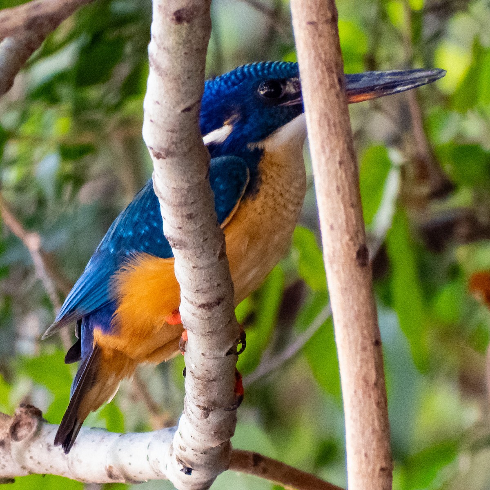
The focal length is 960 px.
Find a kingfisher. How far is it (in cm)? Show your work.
Position in the image: (243, 211)
Edges: (54, 444), (357, 73)
Span in the image = √((357 − 54)² + (444 − 73)²) = 479 px
Physical span ≈ 14.2 cm
Depth = focal length × physical span ÷ span in the image = 960 × 14.2 ÷ 479 = 28.5 cm
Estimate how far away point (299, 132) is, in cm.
28.4
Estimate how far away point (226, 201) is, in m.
0.261
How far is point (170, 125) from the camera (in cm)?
18.5
